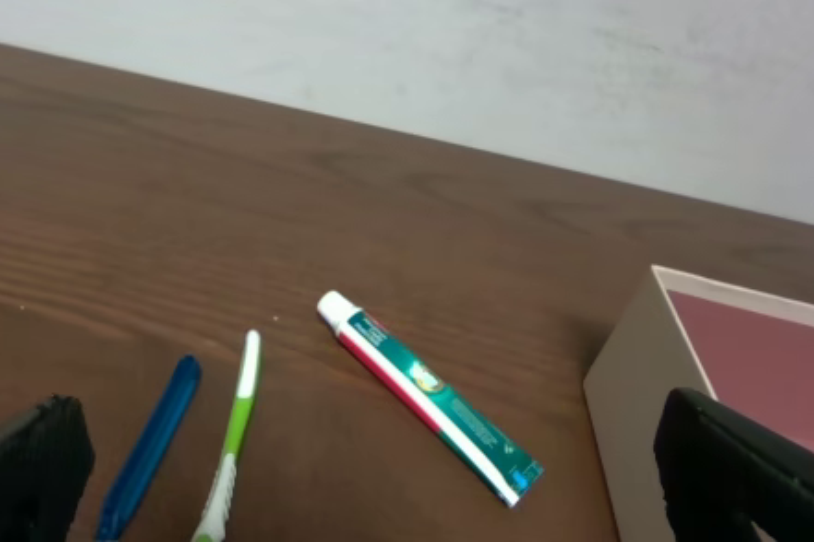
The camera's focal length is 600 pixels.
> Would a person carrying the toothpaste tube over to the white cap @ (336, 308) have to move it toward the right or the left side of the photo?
Left.
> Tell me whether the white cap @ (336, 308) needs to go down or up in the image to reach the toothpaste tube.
Down.
